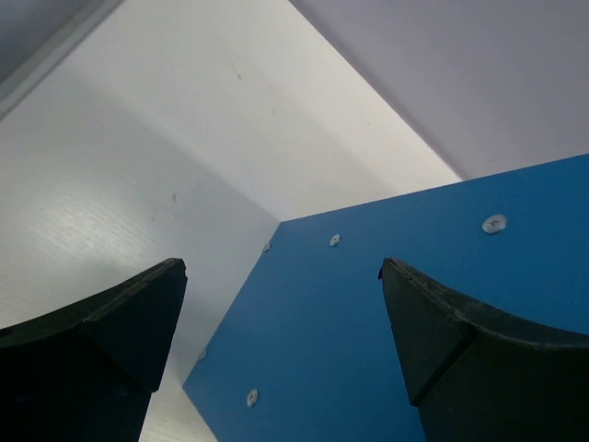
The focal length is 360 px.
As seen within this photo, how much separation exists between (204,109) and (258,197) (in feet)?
0.361

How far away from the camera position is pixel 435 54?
41.9 cm

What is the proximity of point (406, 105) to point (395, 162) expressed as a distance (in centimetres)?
8.2

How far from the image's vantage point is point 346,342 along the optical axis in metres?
0.199

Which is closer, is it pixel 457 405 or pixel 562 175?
pixel 457 405

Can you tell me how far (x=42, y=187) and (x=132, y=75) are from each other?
0.446 ft

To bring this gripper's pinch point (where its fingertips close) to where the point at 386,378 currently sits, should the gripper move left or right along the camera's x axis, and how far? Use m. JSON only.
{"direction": "right", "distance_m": 0.046}

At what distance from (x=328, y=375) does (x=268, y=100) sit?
12.85 inches

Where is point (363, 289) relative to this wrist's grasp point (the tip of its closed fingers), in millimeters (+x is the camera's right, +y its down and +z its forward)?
(45, 22, 67)

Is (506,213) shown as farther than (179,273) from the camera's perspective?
Yes

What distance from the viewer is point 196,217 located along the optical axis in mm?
368

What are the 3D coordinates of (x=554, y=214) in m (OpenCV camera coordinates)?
(0.105, -0.005, 0.146)

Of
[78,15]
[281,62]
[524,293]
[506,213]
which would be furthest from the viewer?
[281,62]

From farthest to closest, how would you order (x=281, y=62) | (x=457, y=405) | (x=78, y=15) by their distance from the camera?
1. (x=281, y=62)
2. (x=78, y=15)
3. (x=457, y=405)

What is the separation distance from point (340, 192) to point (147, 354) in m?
0.372

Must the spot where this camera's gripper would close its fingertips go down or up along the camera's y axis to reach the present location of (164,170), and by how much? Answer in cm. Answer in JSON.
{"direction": "up", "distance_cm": 7.1}

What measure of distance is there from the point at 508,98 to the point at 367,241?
1.018 ft

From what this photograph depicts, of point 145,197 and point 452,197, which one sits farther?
point 145,197

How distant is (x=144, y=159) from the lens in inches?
13.76

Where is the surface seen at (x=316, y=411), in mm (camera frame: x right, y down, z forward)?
(10, 96, 185)

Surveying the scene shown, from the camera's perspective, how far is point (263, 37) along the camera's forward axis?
429 millimetres

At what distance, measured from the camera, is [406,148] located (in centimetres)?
52.7

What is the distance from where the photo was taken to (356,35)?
45.0 cm

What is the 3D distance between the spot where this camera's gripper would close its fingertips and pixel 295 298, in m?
0.133

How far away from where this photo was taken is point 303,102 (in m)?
0.447

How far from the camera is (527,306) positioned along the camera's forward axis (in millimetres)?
131

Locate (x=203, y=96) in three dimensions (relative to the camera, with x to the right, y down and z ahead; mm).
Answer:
(-100, -139, 385)
